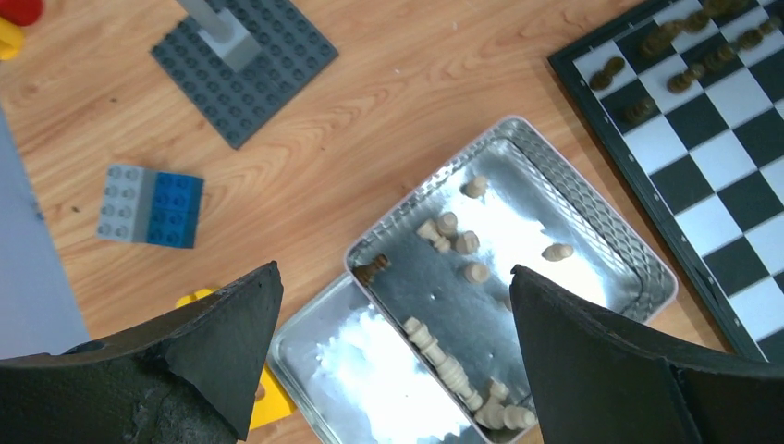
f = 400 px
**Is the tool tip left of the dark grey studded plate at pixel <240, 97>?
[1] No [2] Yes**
[1] No

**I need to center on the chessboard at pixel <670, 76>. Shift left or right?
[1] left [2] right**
[2] right

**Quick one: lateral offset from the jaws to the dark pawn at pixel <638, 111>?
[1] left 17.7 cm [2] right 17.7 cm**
[2] right 17.7 cm

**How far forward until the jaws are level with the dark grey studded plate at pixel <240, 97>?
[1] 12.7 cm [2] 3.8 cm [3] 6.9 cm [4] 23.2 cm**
[4] 23.2 cm

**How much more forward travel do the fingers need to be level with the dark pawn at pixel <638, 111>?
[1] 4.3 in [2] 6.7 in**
[2] 6.7 in

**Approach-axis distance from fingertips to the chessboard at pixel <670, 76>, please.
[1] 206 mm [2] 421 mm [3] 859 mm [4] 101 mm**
[1] 206 mm

